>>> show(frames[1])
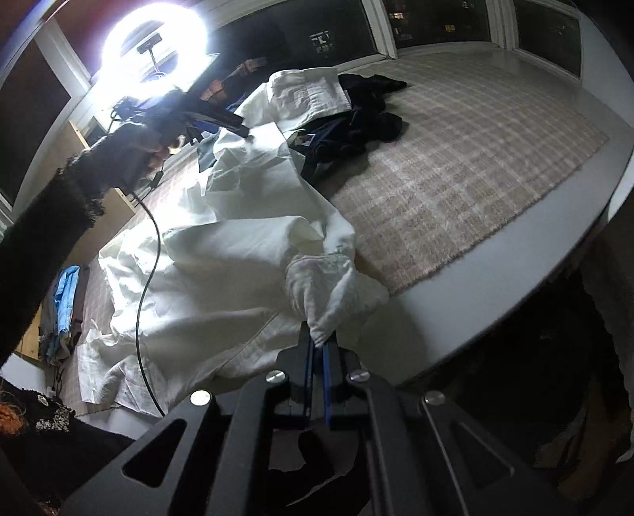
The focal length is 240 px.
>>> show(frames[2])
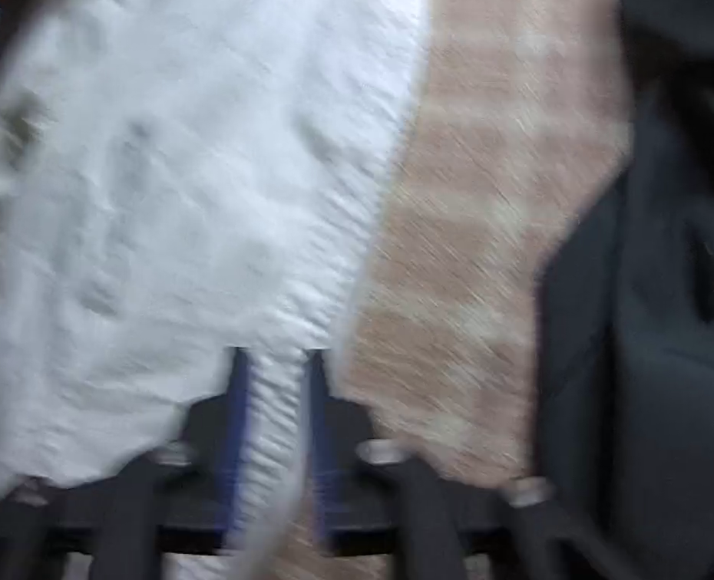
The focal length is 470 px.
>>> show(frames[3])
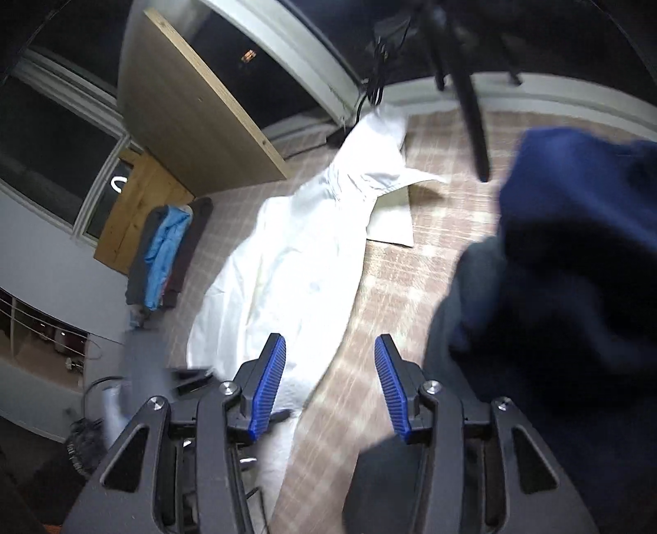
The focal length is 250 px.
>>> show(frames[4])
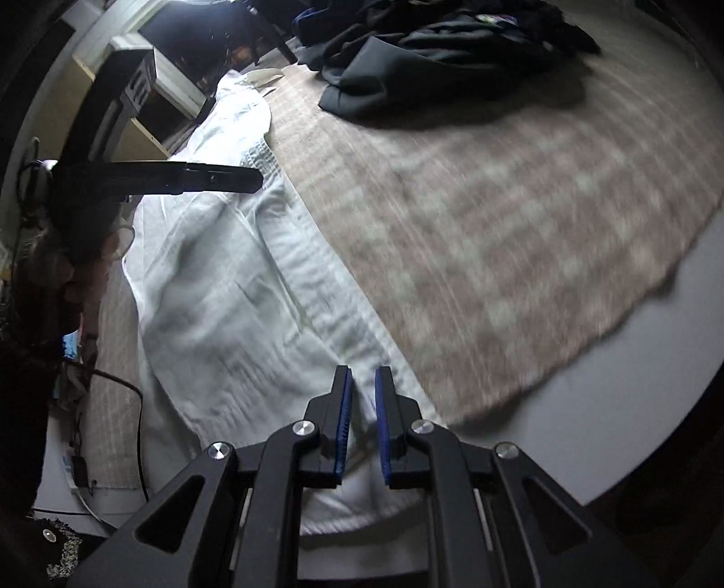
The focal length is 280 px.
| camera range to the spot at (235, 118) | 283 millimetres |
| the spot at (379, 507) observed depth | 104 millimetres |
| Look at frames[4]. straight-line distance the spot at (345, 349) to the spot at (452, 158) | 128 millimetres |
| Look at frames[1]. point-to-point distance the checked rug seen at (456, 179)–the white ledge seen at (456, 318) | 164 millimetres |
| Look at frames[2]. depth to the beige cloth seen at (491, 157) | 166 millimetres |
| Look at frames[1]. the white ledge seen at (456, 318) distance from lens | 170 millimetres |
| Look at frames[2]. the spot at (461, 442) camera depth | 153 millimetres |
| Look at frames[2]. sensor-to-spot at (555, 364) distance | 137 millimetres |
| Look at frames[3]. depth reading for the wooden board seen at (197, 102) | 287 millimetres |
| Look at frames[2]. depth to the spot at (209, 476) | 78 millimetres |
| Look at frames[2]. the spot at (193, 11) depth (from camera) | 218 millimetres |
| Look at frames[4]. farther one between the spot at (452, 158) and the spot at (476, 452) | The spot at (452, 158) |
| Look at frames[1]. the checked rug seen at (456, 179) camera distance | 238 millimetres |
